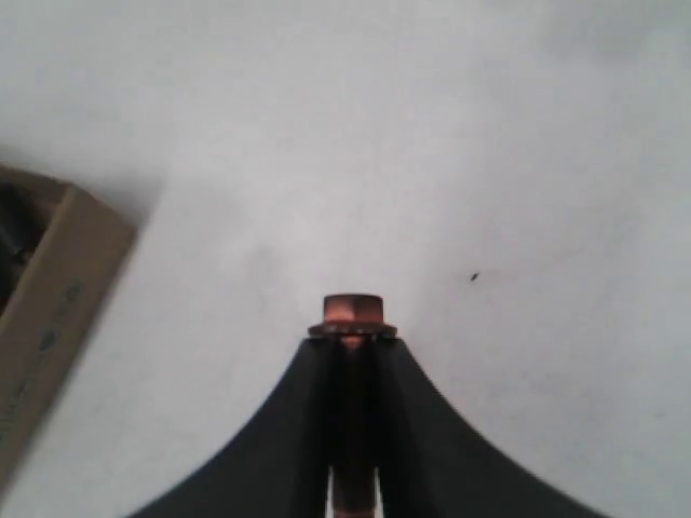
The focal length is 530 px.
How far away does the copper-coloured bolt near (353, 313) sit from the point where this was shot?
Roughly 0.109 m from the viewpoint.
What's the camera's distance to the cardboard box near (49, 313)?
I'd estimate 0.240 m.
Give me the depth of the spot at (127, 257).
0.282 m.
